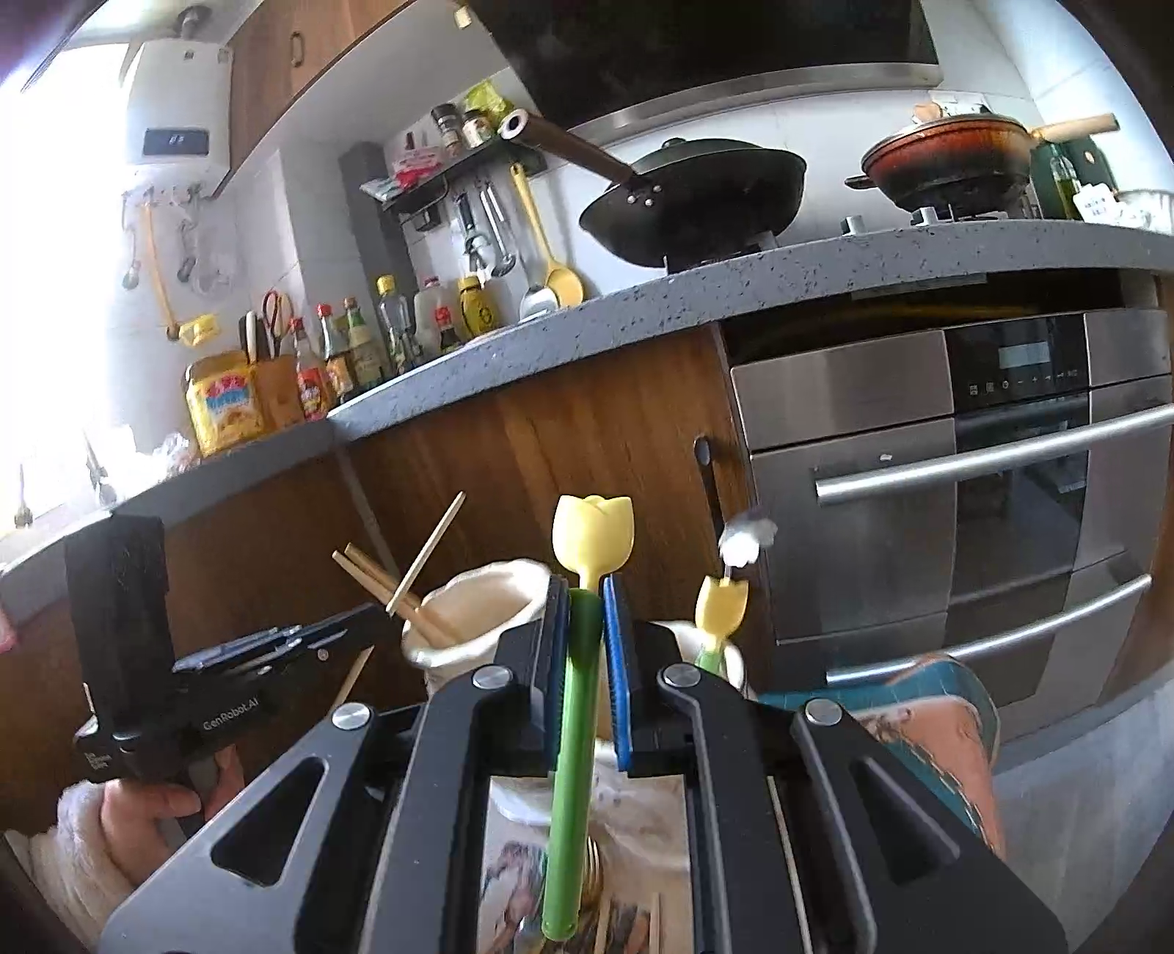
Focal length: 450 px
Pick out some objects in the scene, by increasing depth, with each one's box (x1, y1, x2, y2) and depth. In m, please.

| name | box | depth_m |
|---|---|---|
| yellow spatula | [695, 577, 749, 677] | 0.180 |
| wooden chopstick | [344, 543, 464, 648] | 0.218 |
| black wok | [500, 110, 806, 267] | 0.469 |
| yellow lidded jar | [186, 349, 266, 456] | 0.674 |
| glass sauce bottle | [317, 304, 357, 404] | 0.755 |
| glass sauce bottle | [290, 317, 336, 420] | 0.777 |
| glass sauce bottle | [376, 275, 425, 374] | 0.824 |
| glass sauce bottle | [343, 296, 385, 393] | 0.862 |
| yellow spatula | [510, 163, 585, 307] | 0.912 |

